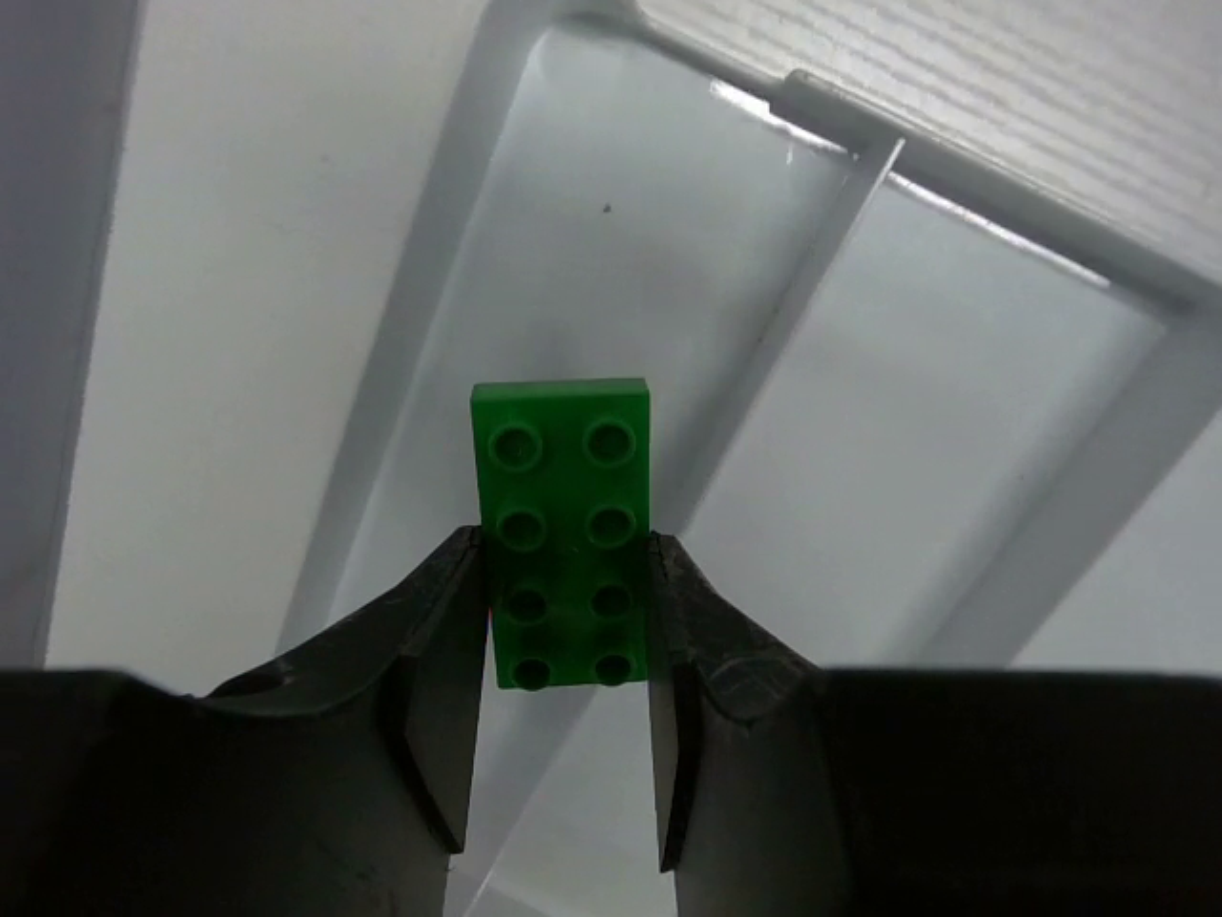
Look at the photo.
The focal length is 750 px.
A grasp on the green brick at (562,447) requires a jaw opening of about 30 millimetres.
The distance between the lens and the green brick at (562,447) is 136 millimetres.
